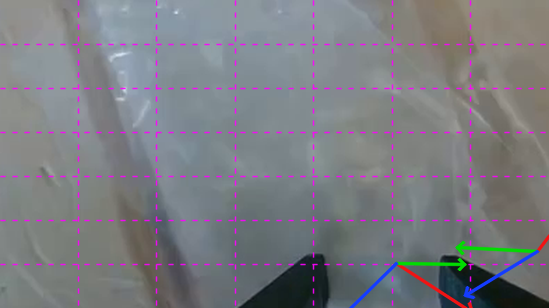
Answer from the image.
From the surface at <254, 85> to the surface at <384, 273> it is 5.3 centimeters.
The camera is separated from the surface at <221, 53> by 10.7 centimeters.
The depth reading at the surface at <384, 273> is 10.0 centimeters.
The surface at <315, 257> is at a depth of 10.0 centimeters.
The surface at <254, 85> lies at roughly 10.6 centimeters from the camera.
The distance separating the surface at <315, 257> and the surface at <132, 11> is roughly 6.8 centimeters.
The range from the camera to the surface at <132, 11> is 10.8 centimeters.
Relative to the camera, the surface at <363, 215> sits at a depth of 10.2 centimeters.
